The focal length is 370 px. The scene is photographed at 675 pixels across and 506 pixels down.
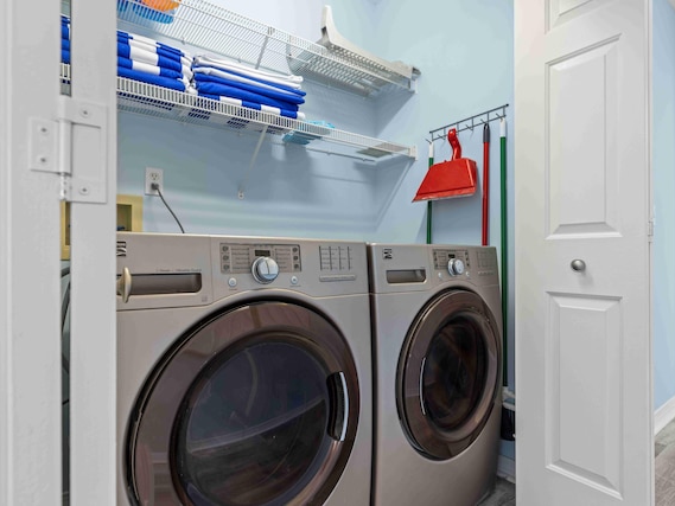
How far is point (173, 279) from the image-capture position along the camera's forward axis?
0.75 metres

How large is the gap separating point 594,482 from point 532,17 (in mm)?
1583

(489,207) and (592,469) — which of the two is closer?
(592,469)

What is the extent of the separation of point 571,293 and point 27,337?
1404 mm

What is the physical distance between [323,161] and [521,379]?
1414 mm

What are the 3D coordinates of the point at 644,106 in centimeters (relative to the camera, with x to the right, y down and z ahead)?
(88, -42, 110)

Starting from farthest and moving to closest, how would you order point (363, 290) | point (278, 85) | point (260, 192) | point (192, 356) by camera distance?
point (260, 192)
point (278, 85)
point (363, 290)
point (192, 356)

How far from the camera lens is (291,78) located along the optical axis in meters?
1.62

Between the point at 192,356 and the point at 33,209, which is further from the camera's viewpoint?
the point at 192,356

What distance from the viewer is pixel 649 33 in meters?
1.10

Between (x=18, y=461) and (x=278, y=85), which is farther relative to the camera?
(x=278, y=85)

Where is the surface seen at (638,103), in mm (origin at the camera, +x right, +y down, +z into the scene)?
(871, -433, 1105)

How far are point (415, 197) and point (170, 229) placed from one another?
1201mm

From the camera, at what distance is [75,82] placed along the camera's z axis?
488 mm

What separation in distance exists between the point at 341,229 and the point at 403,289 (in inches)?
40.8

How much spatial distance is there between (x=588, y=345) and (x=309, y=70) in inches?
69.2

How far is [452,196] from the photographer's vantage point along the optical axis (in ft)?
5.82

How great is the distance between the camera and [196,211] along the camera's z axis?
5.44ft

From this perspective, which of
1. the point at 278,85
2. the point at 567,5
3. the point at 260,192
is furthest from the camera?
the point at 260,192

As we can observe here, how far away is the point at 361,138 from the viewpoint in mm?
1829

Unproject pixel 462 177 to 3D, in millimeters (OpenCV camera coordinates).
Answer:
(578, -354, 1751)

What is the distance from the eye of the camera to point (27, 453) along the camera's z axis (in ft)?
1.50

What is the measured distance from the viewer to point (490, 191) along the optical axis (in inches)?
68.1
